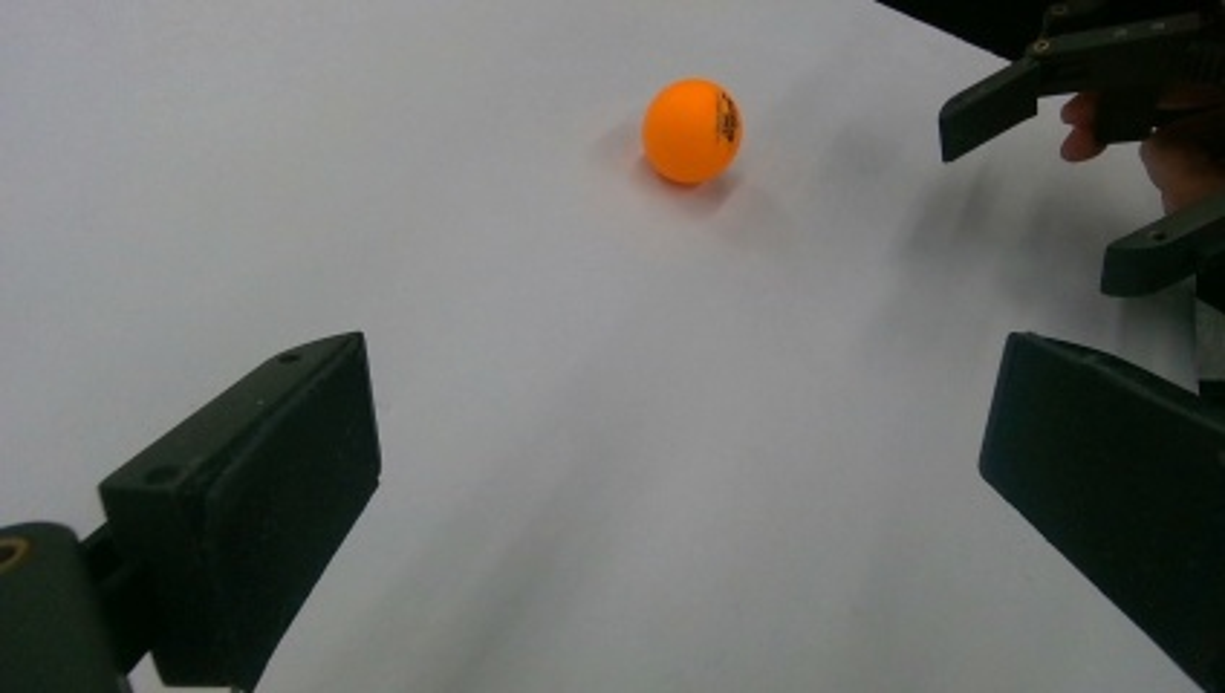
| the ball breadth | 3.8cm |
